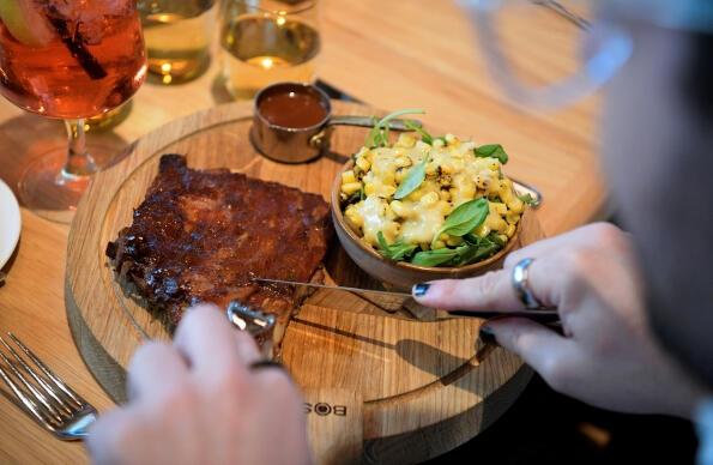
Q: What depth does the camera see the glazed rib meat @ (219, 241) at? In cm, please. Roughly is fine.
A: 71 cm
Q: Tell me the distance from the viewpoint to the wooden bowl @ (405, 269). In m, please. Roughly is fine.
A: 0.68 m
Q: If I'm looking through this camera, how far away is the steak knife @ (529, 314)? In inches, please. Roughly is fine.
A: 25 in
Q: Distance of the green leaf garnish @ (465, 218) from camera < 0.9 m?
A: Yes
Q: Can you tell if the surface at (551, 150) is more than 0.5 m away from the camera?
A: Yes
